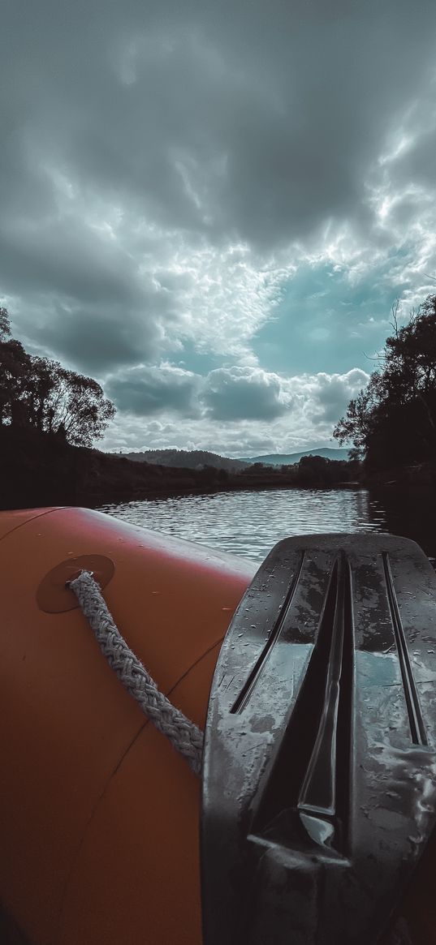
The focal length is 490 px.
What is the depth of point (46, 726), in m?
0.323
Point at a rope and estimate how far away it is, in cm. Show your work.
Location: (136, 673)
Endpoints: (74, 578), (200, 769)
Size in the image = √((200 - 74)² + (769 - 578)²) = 229 px
Physical size ≈ 15.0 cm
Distance = focal length × physical size / size in the image = 490 × 15.0 / 229 = 32.1 cm
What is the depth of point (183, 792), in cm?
29.2
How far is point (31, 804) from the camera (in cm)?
31.3
